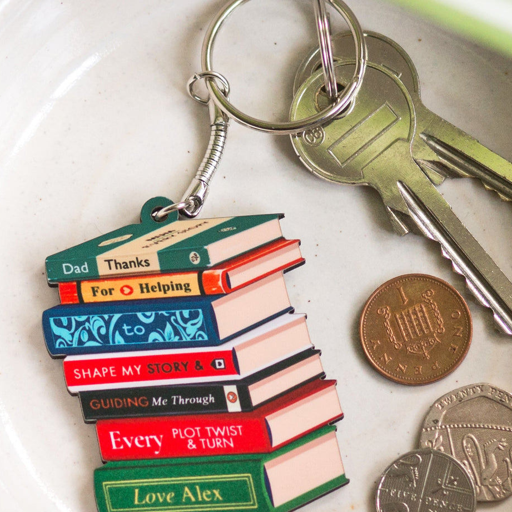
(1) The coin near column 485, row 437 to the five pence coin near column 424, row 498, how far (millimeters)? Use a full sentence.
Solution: The 3D distance between the coin near column 485, row 437 and the five pence coin near column 424, row 498 comes to 15 mm.
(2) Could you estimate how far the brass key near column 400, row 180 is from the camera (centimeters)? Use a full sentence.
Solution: Along the camera's viewing axis, the brass key near column 400, row 180 is 15.5 cm out.
